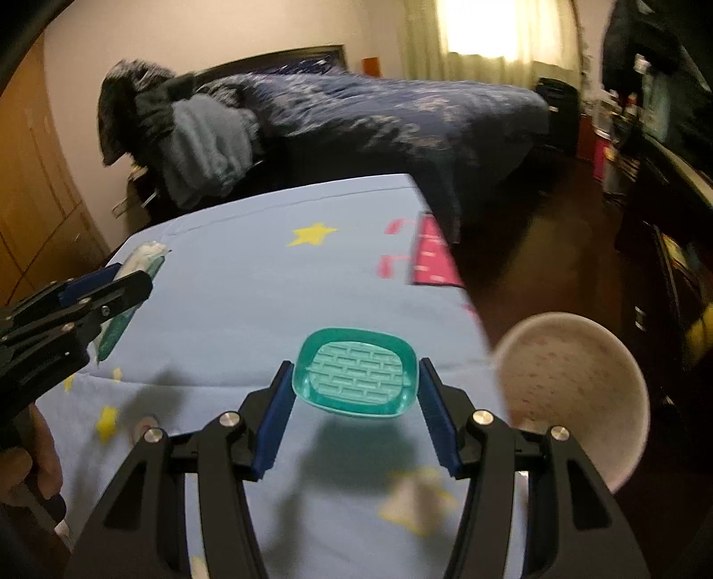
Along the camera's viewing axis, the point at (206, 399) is 6.4 inches out.
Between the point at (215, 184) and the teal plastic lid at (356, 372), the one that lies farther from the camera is the point at (215, 184).
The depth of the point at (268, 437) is 2.8 inches.
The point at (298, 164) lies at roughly 29.6 inches from the camera.
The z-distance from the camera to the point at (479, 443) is 2.6 inches.
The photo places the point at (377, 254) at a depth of 9.7 inches.
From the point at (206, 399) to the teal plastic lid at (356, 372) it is 4.8 inches.
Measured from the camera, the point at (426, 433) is 5.3 inches away.
